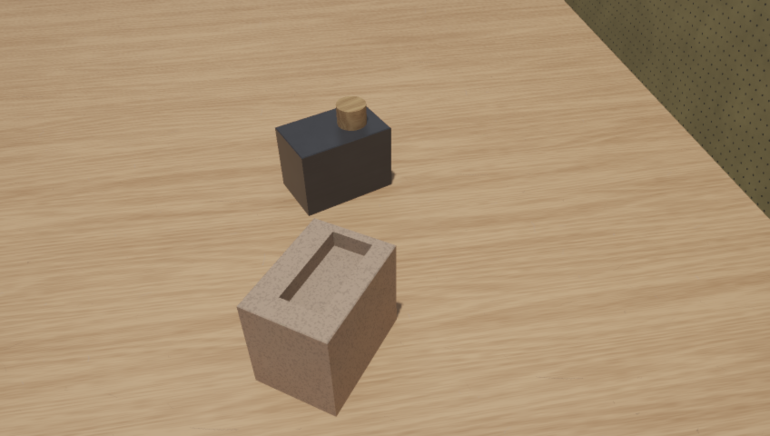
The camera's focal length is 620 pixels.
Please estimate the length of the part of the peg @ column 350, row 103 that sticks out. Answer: 1.3 cm
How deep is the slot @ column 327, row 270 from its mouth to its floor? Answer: 0.9 cm
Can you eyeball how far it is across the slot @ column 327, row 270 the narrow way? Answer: 2.2 cm
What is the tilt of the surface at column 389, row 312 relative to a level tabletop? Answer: 90°
